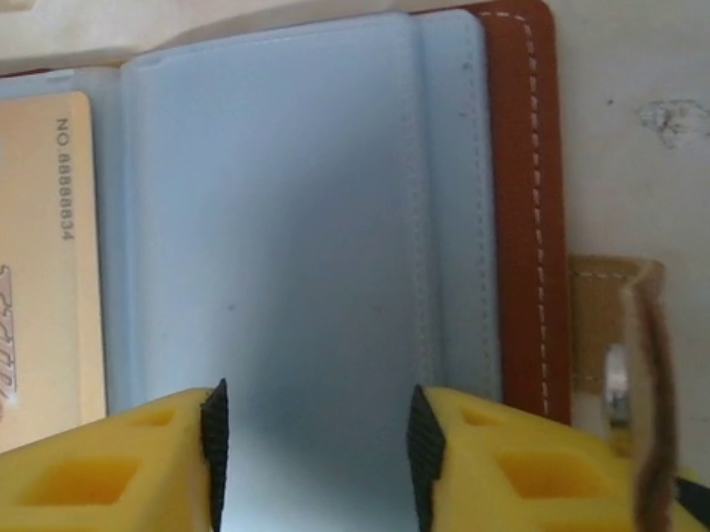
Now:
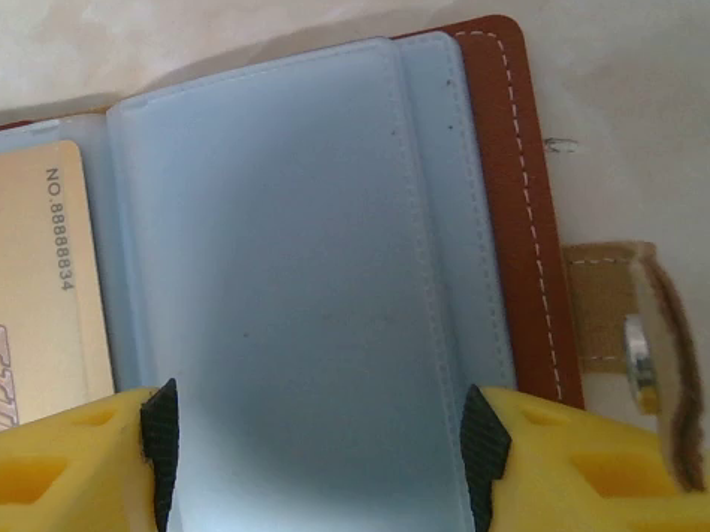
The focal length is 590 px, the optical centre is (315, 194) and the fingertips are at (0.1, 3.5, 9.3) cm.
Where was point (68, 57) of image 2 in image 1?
[166, 15]
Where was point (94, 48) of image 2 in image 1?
[199, 5]
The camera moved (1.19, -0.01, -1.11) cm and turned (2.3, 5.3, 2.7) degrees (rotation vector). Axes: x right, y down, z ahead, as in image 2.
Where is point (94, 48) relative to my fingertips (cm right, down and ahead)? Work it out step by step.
Match in image 1: (199, 5)
Lens distortion: small
With the camera's turn undone = (199, 5) rotated by (-2.3, -5.3, -2.7) degrees = (134, 34)
Parallax in x = 134 - 94 = 40 px
Pixels from centre = 134 - 315 = -181 px
Depth = (focal length · move right - pixels from centre · move ahead) / parallax = (590 · 1.19 - (-181) · (-1.11)) / 40 = (702.1 - 200.91) / 40 = 501.19 / 40 = 12.5 cm
Right of the camera = (x - centre x) · depth / focal length = (94 - 315) · 12.5 / 590 = -4.7 cm
Down from the camera = (y - centre y) · depth / focal length = (48 - 194) · 12.5 / 590 = -3.1 cm
Offset = (right, down, depth) - fingertips = (-4.7, -3.1, 12.5) - (0.1, 3.5, 9.3) = (-4.8, -6.6, 3.2) cm
Would closing now pinch that exact spot? no
